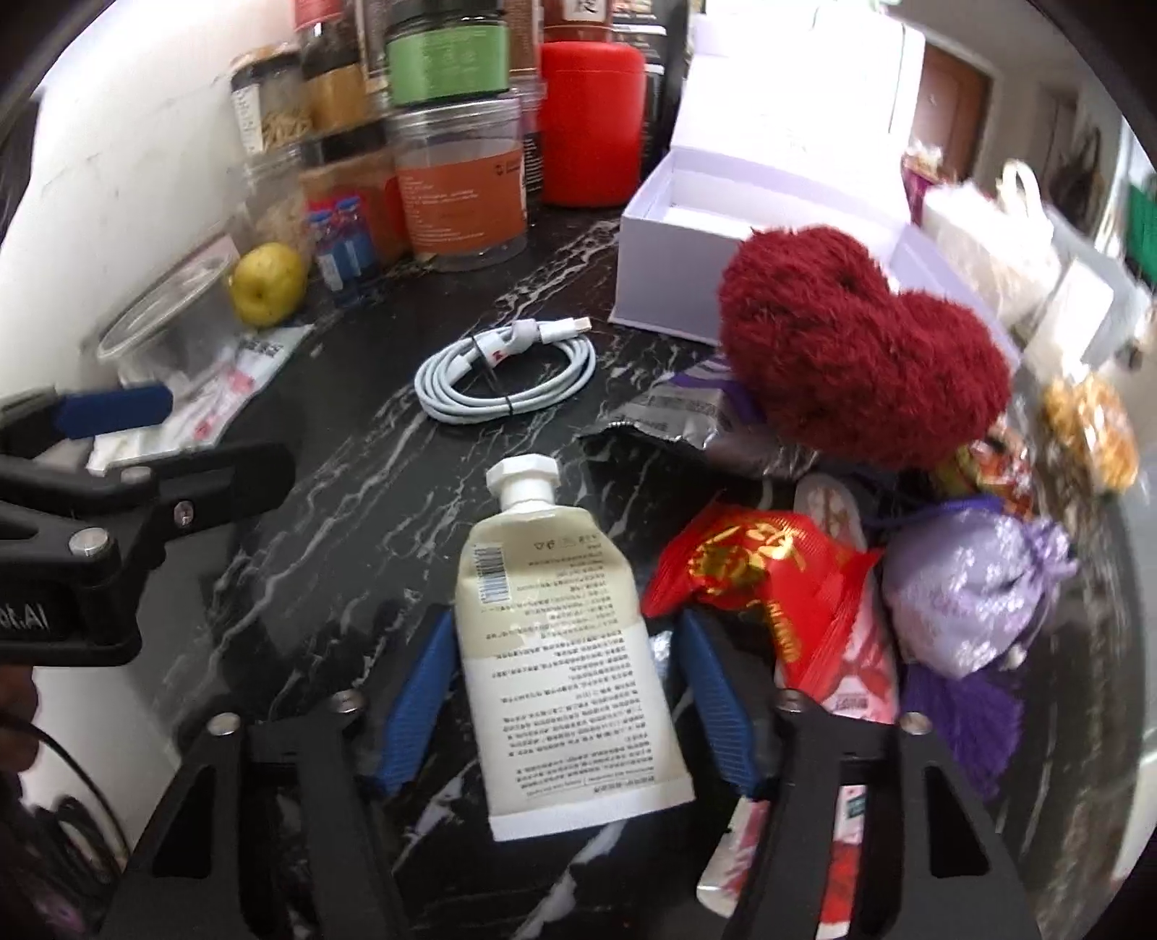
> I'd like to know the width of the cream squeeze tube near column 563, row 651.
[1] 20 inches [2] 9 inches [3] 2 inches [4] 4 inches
3
